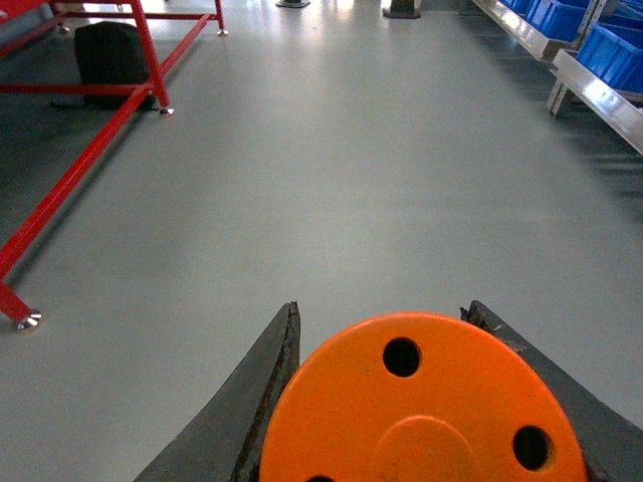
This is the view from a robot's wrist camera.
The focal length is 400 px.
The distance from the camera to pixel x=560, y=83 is 83.6 in.
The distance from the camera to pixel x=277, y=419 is 2.4 in.
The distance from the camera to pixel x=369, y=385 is 2.5 in.
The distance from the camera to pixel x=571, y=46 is 79.7 in.
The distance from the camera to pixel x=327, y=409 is 2.4 in.
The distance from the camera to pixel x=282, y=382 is 3.0 in.
